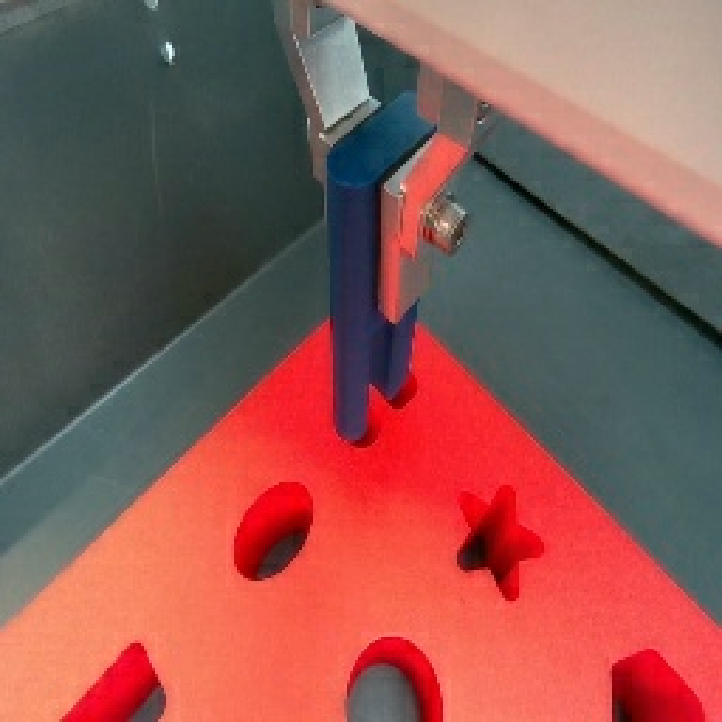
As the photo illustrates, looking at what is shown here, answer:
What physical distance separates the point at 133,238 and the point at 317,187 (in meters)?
0.134

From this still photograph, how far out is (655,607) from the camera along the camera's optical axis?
173 millimetres

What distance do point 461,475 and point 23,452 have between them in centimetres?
24.0

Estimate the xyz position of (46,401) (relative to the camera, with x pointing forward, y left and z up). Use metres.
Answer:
(0.247, 0.173, -0.017)

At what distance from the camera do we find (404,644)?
171mm

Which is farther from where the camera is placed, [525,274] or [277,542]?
[525,274]

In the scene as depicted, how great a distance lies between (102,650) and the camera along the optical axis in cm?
16.3

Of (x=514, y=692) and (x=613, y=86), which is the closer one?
(x=613, y=86)

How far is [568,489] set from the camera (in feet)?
0.641

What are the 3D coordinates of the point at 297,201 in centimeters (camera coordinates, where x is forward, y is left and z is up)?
(32.1, 4.0, 8.7)

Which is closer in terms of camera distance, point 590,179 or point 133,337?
point 133,337

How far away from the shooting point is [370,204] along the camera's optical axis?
0.386ft

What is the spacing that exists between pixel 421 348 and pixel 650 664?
0.137 meters

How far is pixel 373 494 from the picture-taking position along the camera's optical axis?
19.3 centimetres

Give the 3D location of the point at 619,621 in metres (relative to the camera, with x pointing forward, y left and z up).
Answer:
(0.171, -0.104, -0.077)

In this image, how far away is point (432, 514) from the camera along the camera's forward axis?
0.620 feet

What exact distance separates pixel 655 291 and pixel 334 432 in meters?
0.261

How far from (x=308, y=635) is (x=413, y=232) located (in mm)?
120

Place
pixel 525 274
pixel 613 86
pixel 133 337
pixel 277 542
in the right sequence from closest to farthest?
pixel 613 86, pixel 277 542, pixel 133 337, pixel 525 274

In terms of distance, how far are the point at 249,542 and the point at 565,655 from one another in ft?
0.437

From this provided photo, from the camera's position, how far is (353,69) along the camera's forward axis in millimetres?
123

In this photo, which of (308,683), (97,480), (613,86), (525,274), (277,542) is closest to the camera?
(613,86)

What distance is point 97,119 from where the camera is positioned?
22.1 cm
